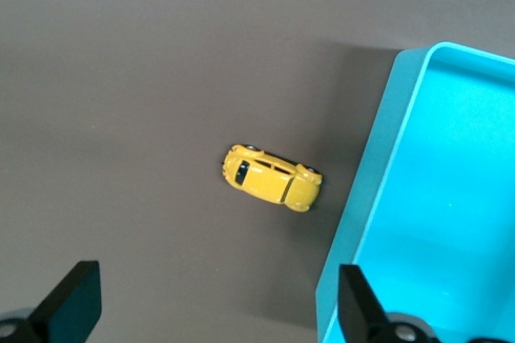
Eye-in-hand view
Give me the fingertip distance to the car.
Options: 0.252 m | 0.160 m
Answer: 0.252 m
